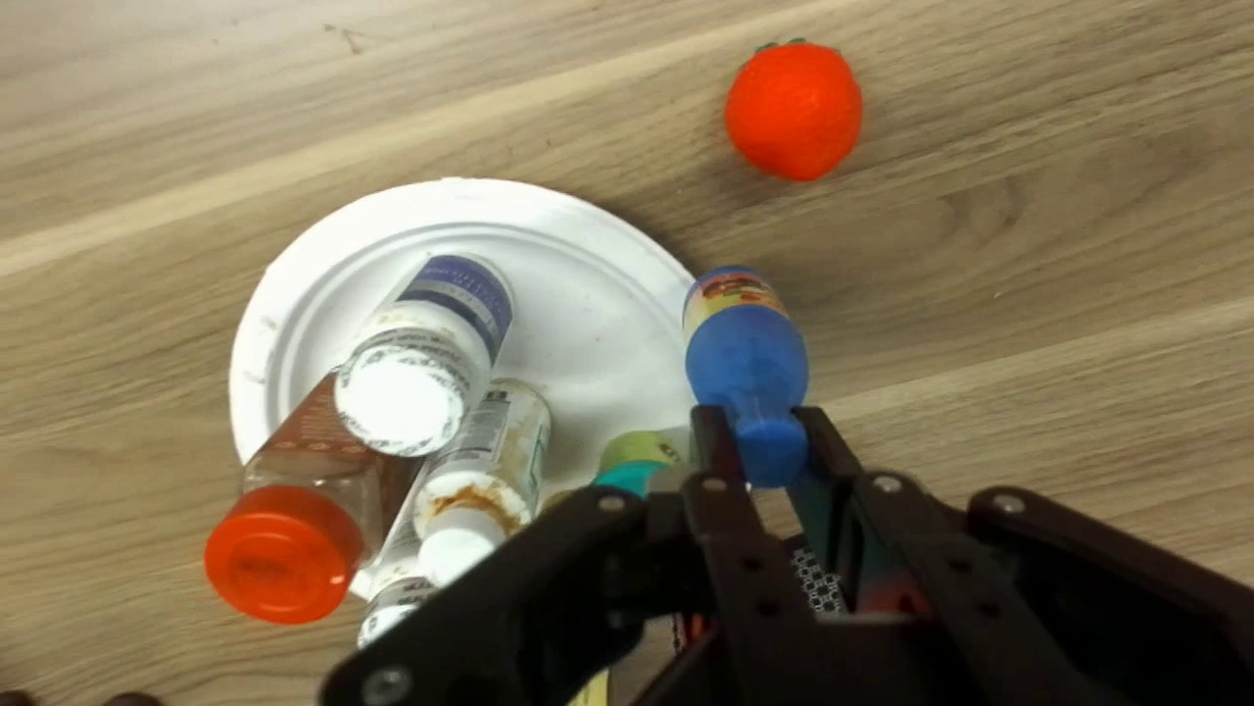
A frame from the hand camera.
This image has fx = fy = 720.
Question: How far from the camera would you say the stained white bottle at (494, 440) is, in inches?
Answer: About 10.3 in from the camera.

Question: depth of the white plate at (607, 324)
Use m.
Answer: Looks like 0.297 m.

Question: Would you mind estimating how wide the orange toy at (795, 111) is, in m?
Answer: Around 0.044 m across.

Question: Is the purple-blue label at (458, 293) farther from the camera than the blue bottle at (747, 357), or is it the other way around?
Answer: Probably the purple-blue label.

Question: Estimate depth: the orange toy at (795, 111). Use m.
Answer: It's roughly 0.225 m from the lens.

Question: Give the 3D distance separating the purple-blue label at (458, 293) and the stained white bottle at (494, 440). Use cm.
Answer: It comes to 5.5 cm.

